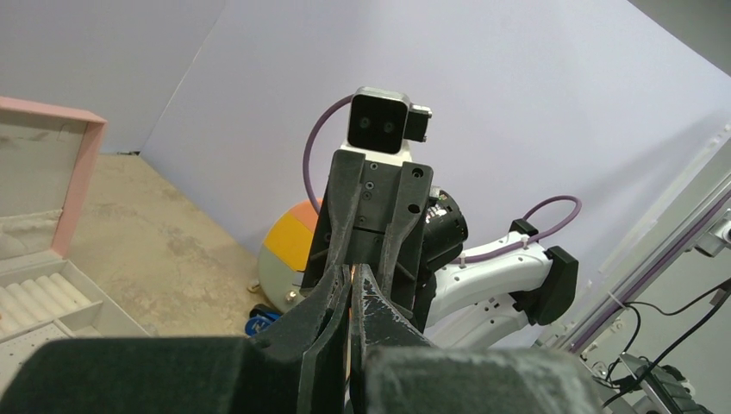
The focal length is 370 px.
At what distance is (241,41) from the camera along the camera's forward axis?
2.790 ft

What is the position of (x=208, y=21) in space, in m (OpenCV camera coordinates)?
(-0.372, -0.432, 0.838)

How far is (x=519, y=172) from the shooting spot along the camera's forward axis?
31.05 inches

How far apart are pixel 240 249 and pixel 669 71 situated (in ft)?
3.161

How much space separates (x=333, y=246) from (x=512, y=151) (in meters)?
0.687

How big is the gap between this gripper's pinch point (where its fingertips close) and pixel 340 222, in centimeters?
6.2

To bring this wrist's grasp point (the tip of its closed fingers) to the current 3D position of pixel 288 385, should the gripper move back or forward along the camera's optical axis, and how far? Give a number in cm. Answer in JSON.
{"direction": "back", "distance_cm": 10.3}

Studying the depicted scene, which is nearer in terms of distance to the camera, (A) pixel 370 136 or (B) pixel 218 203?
(A) pixel 370 136

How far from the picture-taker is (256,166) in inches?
34.10

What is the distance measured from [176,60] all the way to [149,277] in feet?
1.691

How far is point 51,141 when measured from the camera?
35.7 centimetres

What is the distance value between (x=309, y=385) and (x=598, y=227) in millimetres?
885

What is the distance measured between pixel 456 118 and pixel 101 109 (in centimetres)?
73.8

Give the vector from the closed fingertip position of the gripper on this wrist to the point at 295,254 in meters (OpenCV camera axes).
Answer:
(-0.135, 0.056, 0.548)

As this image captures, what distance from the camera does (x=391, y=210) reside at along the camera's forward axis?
249 mm

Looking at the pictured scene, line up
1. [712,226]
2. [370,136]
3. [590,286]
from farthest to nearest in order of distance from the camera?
[590,286]
[712,226]
[370,136]

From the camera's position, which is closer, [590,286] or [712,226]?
[712,226]

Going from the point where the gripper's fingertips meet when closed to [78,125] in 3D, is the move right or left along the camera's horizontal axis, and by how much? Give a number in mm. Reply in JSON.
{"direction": "left", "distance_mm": 289}

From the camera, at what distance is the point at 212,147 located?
0.885m

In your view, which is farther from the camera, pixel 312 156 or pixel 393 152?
pixel 312 156

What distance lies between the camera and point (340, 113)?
817 millimetres

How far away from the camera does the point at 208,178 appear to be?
2.924 ft

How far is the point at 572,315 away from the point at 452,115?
489mm

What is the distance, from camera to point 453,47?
0.774 meters

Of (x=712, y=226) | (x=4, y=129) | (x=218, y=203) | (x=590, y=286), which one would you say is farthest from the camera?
(x=218, y=203)

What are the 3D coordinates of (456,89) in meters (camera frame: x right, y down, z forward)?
(0.181, -0.257, 0.784)

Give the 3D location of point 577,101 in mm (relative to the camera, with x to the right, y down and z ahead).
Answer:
(425, -224, 755)
